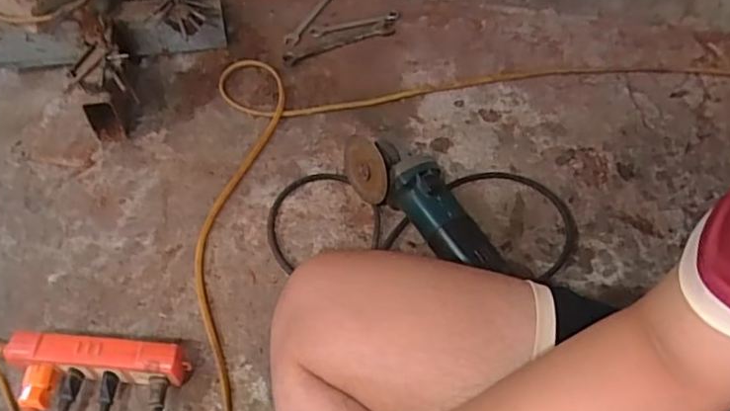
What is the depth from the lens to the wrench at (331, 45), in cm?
97.3
